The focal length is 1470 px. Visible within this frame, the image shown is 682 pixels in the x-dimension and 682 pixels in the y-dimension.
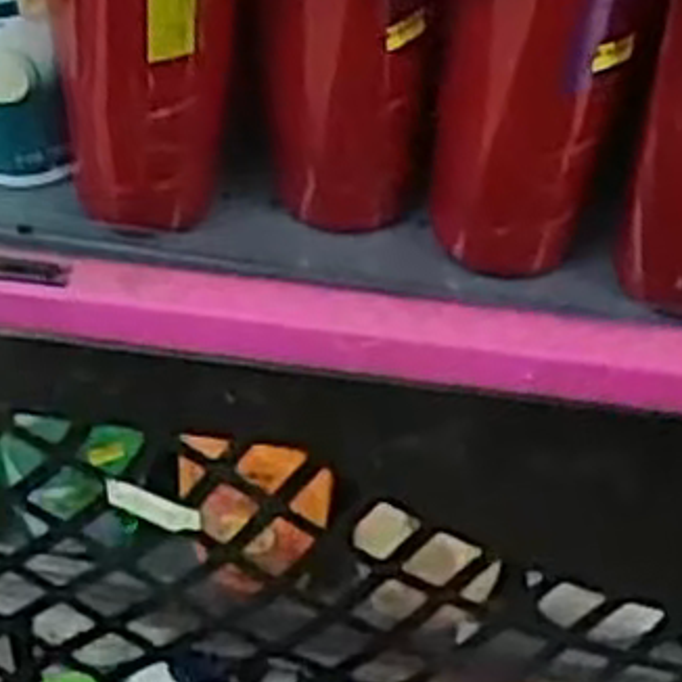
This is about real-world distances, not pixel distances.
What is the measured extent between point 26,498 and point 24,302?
0.411ft

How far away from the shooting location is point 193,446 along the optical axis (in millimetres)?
598

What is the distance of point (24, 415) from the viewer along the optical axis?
59.2 centimetres

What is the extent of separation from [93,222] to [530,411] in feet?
0.830

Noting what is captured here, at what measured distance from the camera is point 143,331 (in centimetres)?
54.7

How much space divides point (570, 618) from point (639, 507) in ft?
0.261

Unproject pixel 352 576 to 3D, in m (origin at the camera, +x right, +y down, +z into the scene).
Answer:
(0.005, 0.104, 0.646)

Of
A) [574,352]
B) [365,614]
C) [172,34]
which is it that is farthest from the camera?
[365,614]

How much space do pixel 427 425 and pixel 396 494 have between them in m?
0.048

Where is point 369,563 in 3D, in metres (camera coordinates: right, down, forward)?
(0.012, 0.097, 0.640)

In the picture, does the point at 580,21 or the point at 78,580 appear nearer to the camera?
the point at 580,21

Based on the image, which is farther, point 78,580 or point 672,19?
point 78,580

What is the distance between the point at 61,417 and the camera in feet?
1.940

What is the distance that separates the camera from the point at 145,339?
1.804 ft

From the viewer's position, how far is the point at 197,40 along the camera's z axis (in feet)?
1.979

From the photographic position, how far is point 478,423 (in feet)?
1.847

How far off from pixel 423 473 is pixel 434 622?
0.102m

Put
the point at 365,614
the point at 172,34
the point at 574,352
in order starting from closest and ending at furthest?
the point at 574,352 < the point at 172,34 < the point at 365,614

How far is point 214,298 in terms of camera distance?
0.540 metres

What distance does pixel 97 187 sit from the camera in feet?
2.244

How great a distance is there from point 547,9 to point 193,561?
0.918ft

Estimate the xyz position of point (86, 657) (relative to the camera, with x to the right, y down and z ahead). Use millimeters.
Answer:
(-124, 155, 709)

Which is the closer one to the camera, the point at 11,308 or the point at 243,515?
the point at 11,308
